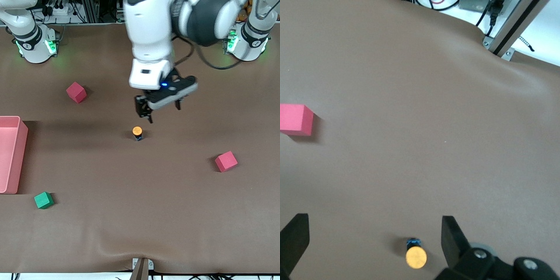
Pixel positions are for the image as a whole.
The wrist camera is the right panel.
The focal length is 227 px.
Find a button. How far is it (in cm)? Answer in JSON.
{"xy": [415, 257], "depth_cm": 41.7}
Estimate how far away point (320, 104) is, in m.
0.553
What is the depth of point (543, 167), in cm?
51.1
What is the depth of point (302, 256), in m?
0.495
